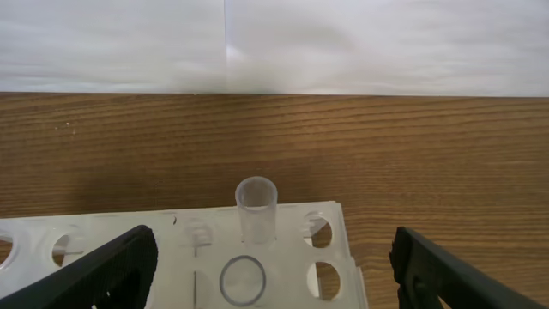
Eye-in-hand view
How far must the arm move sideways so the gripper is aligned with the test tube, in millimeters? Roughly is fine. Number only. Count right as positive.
-11
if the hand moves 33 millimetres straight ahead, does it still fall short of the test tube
yes
